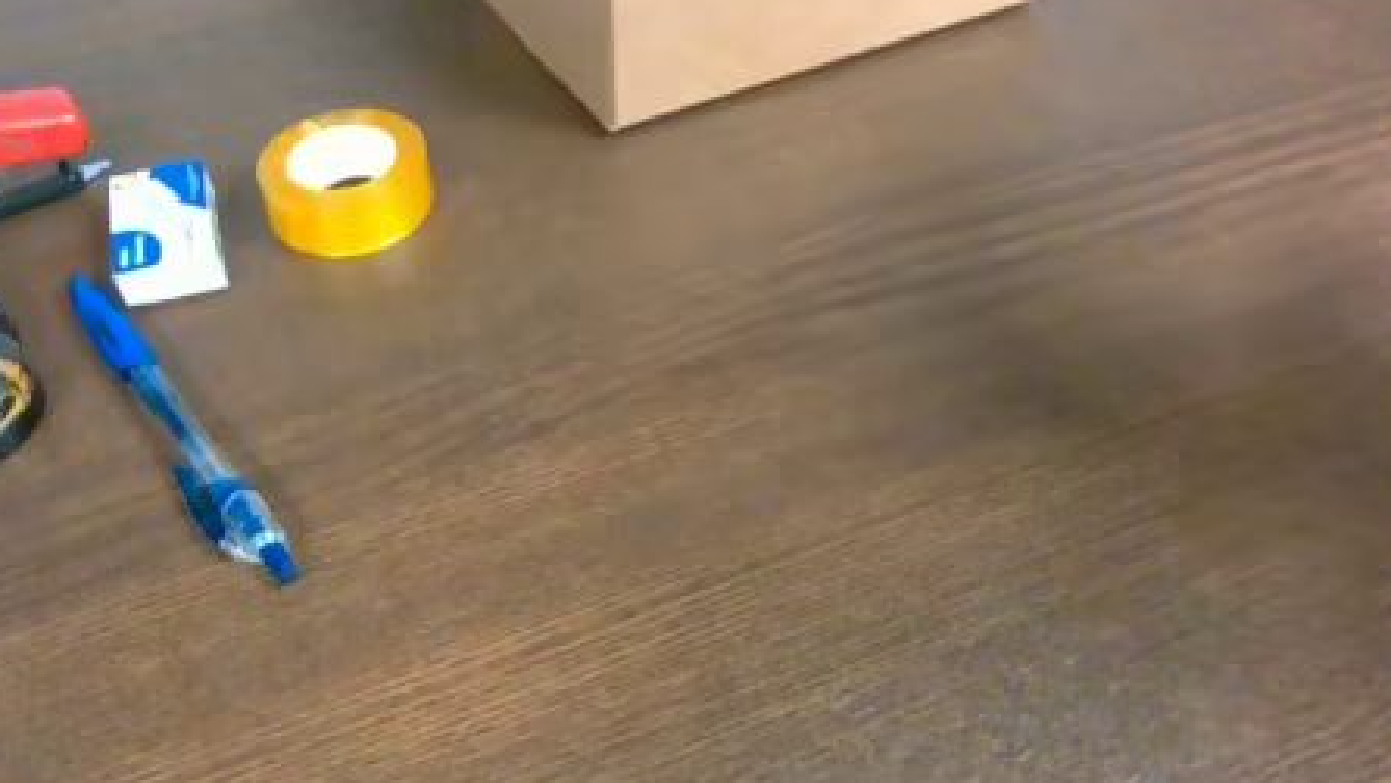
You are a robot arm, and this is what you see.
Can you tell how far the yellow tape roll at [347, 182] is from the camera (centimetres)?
31.9 cm or so.
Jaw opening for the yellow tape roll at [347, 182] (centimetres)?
It's about 5.2 cm across.
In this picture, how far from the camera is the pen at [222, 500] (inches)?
Around 10.1 in.
